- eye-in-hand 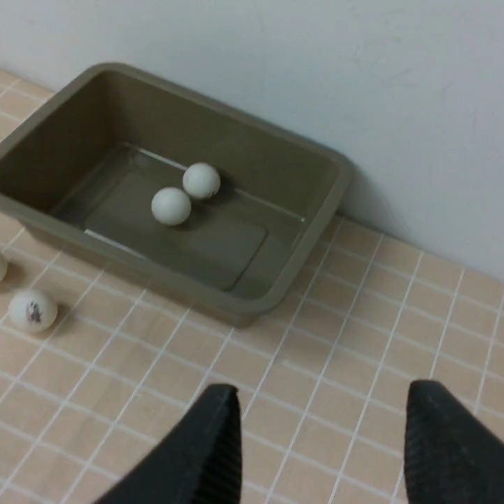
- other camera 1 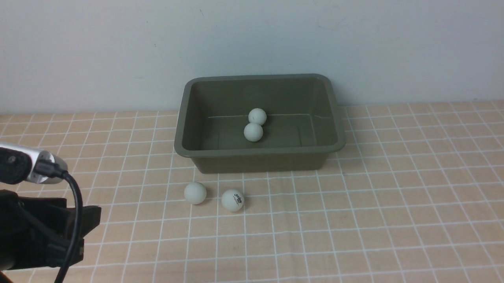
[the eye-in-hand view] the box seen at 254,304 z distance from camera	52 cm
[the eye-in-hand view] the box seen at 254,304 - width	30 cm
